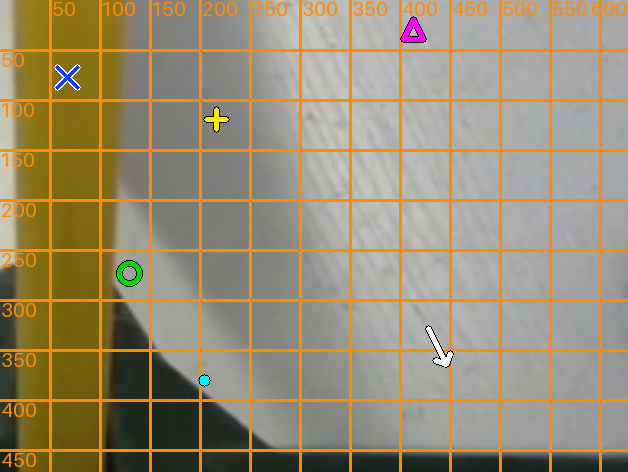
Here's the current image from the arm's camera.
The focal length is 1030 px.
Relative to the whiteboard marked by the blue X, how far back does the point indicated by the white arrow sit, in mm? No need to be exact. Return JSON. {"result_mm": 277}
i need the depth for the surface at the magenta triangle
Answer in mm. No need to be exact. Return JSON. {"result_mm": 352}
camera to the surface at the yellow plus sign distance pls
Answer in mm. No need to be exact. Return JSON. {"result_mm": 350}
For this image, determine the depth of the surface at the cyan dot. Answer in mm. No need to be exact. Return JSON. {"result_mm": 338}
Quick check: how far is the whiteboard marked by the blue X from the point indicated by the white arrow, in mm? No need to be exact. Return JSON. {"result_mm": 286}
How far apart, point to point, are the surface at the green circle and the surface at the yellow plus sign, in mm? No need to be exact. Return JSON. {"result_mm": 60}
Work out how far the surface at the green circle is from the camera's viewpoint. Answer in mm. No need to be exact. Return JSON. {"result_mm": 344}
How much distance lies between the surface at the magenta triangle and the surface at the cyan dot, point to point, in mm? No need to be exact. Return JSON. {"result_mm": 134}
